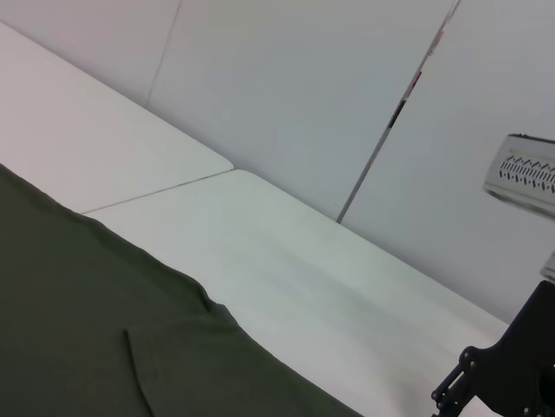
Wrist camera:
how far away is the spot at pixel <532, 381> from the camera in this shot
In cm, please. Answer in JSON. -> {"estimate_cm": 34.2}
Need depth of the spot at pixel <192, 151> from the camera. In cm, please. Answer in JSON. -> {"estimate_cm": 81.2}
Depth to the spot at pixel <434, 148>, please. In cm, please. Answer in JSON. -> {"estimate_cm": 72.6}
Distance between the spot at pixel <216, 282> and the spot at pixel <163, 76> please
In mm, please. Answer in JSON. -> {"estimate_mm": 479}
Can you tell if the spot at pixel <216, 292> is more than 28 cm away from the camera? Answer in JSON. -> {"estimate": true}
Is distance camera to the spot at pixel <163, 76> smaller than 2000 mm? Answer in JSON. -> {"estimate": true}
